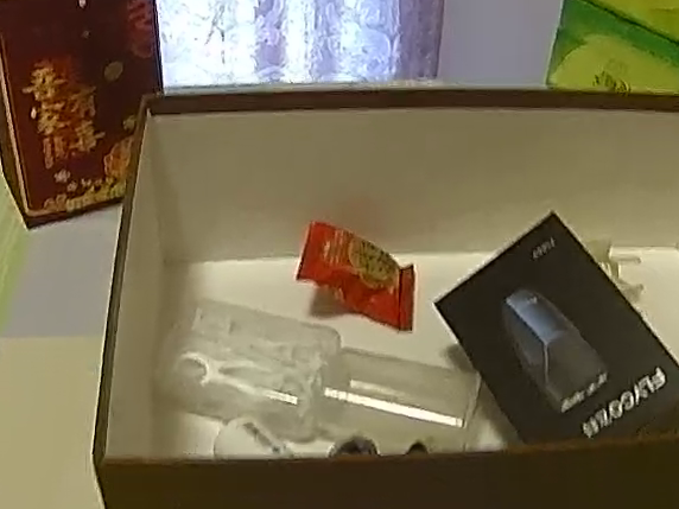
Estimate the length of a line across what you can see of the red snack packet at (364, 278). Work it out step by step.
Real span: about 7.0 cm
Endpoints: (304, 248), (412, 302)
Apparent span = sqrt((412 - 304)^2 + (302 - 248)^2) = 121 px
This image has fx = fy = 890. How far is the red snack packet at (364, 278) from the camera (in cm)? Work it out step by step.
Distance = focal length * real span / apparent span = 890 * 7.0 / 121 = 51.5 cm
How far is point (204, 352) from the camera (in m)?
0.452
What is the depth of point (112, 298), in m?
0.344
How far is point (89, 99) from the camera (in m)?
0.510
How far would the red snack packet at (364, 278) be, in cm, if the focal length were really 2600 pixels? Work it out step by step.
Distance = focal length * real span / apparent span = 2600 * 7.0 / 121 = 150.4 cm
